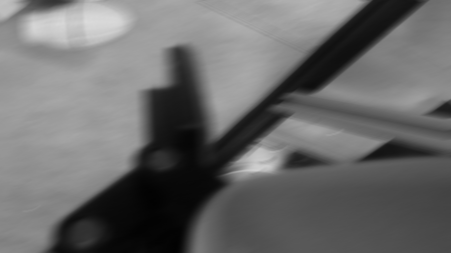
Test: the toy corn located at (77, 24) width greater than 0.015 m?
yes

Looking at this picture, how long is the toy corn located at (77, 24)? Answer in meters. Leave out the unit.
0.078

